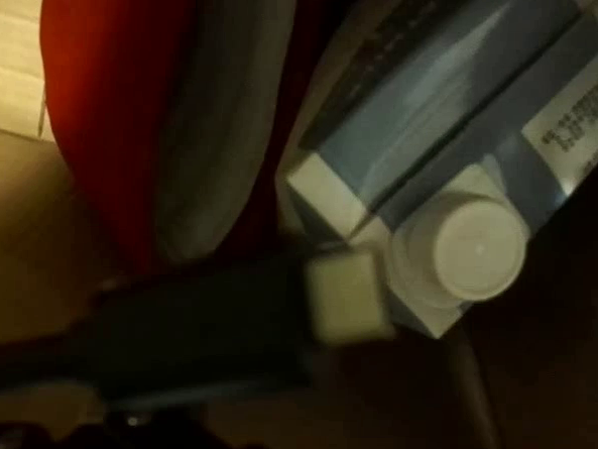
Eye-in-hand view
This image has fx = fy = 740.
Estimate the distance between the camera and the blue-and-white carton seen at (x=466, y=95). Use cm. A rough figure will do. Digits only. 19
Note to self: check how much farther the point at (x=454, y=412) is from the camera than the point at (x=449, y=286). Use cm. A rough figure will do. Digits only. 8
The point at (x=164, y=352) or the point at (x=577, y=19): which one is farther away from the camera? point at (x=577, y=19)
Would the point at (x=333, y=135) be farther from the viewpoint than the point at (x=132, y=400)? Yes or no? yes
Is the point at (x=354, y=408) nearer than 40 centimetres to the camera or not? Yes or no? yes
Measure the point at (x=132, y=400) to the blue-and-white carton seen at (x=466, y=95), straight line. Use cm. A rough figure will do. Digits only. 12
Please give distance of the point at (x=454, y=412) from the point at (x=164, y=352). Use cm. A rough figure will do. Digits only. 18
